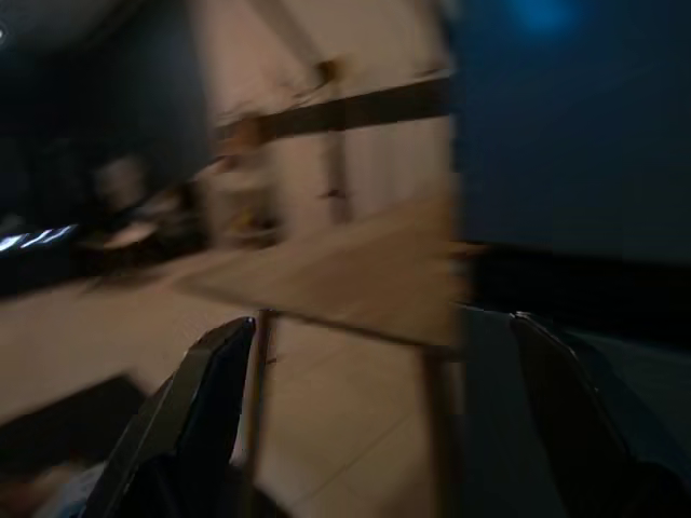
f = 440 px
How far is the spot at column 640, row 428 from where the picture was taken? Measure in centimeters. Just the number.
6.9
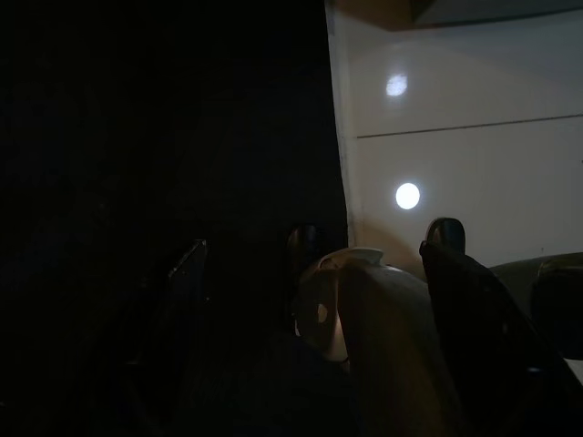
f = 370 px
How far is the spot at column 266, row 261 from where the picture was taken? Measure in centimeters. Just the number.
62.7
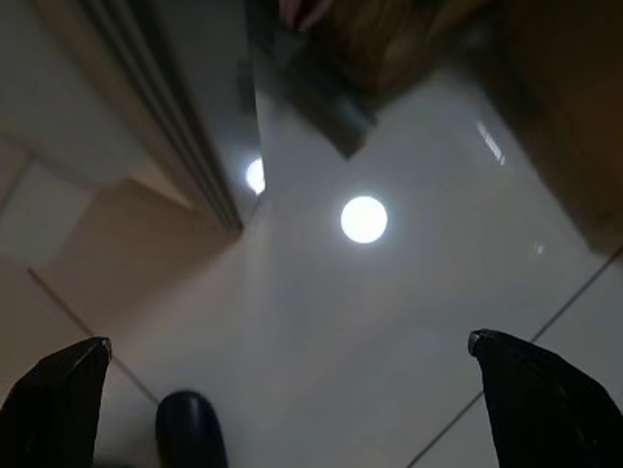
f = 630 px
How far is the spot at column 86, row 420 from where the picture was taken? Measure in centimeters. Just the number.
9.8
